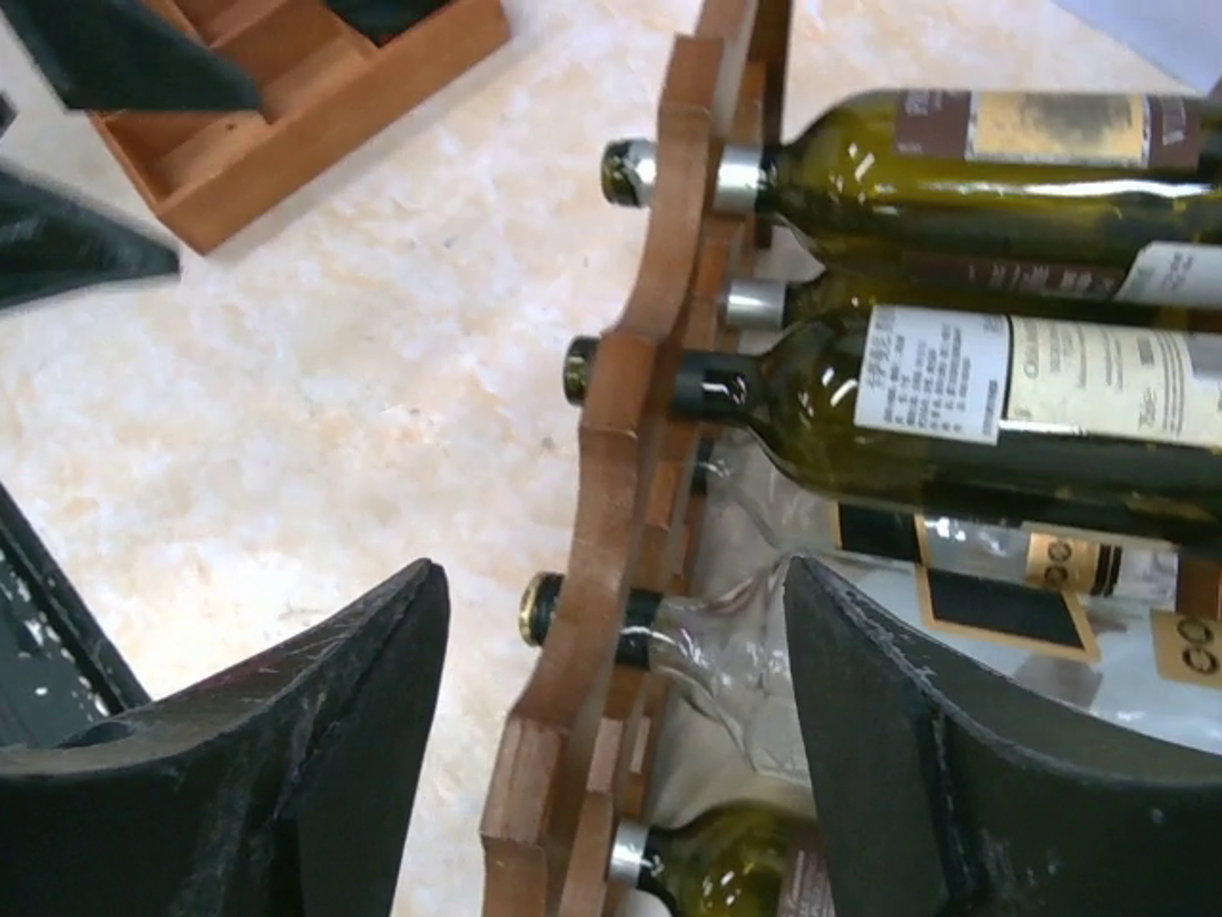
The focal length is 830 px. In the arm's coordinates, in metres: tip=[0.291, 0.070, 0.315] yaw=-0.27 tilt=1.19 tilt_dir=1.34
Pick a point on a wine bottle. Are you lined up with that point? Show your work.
Wine bottle: pixel (736, 864)
Going straight down, the gripper lands at: (660, 655)
Error right in the picture ≈ 0.027 m
Error up in the picture ≈ -0.079 m
Picture right, in the arm's axes = (cos(yaw), sin(yaw)) = (cos(-0.27), sin(-0.27)) = (0.964, -0.267)
Picture up, in the arm's axes = (-sin(yaw), cos(yaw)) = (0.267, 0.964)
Move = error right · picture right + error up · picture up = 0.027 · (0.964, -0.267) + (-0.079) · (0.267, 0.964) = (0.005, -0.083) m
Target = tip + move = (0.291, 0.070) + (0.005, -0.083) = (0.296, -0.013) m
Length of the move = √(0.005² + (-0.083)²) = 0.083 m
Lined up (within 0.02 m)? 0.083 ≥ 0.02, so no
